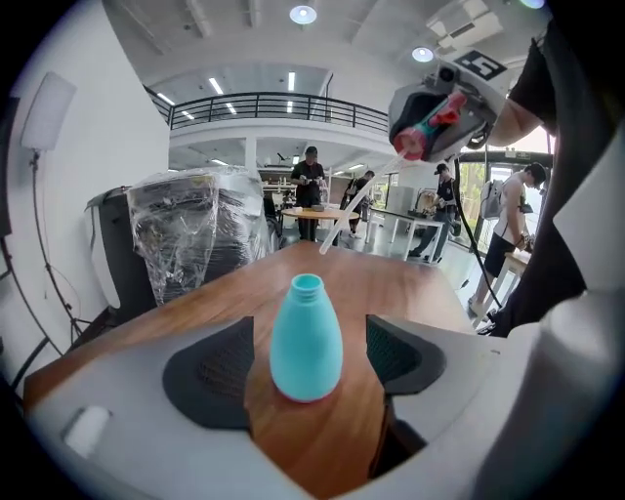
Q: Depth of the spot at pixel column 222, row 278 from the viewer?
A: 0.34 metres
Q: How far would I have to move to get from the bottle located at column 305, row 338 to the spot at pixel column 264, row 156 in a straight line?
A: 4.73 metres
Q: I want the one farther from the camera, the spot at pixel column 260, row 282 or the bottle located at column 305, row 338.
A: the spot at pixel column 260, row 282
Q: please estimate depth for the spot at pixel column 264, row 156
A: 3.78 metres
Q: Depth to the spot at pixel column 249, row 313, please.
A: 0.25 metres
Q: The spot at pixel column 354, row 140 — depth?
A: 3.19 metres
